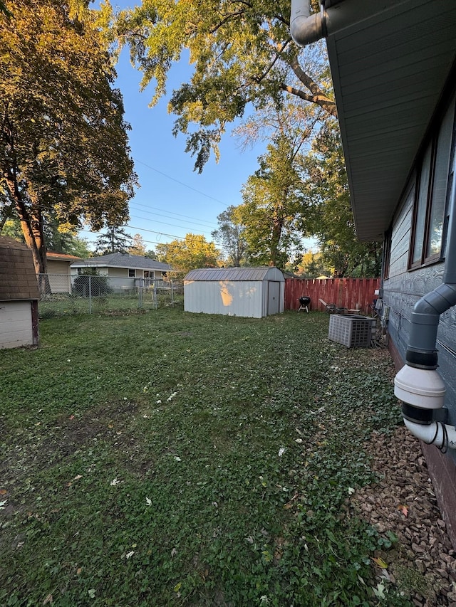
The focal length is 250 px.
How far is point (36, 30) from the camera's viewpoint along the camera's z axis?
765 centimetres

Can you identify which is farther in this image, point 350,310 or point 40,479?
point 350,310

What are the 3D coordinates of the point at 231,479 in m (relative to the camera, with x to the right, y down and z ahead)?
(0.02, 1.35, 1.90)

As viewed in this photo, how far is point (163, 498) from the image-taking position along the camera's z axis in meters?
1.73

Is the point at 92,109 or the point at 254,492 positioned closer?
the point at 254,492

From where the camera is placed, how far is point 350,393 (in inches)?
127

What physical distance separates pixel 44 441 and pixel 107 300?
11916 millimetres

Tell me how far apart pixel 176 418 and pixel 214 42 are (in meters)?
8.11

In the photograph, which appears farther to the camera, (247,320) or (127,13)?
(247,320)

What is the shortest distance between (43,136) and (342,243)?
13.5 m

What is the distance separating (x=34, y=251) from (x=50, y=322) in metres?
4.85

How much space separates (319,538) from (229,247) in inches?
1335

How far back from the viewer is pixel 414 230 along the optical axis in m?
3.03

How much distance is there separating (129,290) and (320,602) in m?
16.5

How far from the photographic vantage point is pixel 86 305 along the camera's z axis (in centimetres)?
1134

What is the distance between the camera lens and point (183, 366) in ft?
14.1

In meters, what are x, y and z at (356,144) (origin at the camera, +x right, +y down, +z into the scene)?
(1.32, -1.64, 2.54)

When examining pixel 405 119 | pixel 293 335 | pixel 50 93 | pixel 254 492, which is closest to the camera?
pixel 254 492

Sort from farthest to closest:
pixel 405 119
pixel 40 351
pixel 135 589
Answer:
1. pixel 40 351
2. pixel 405 119
3. pixel 135 589

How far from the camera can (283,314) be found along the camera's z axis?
11.3 metres

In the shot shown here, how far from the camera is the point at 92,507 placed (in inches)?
65.5

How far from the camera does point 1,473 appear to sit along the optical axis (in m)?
1.97

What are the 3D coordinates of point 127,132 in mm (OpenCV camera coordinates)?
(-4556, -7727, 11195)
